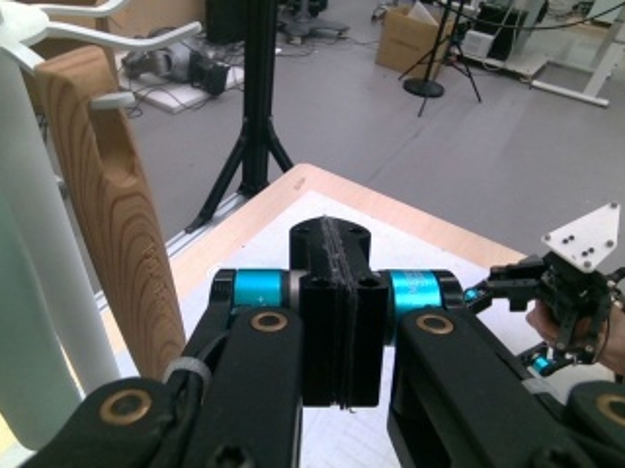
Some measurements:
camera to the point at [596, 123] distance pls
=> Roughly 270.3 centimetres.
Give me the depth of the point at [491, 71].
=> Roughly 323.6 centimetres.
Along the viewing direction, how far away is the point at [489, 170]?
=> Roughly 213.1 centimetres.
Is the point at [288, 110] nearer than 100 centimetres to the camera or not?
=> Nope.
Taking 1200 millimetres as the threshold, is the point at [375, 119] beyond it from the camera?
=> Yep.
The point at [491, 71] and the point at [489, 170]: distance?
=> Roughly 150.2 centimetres.
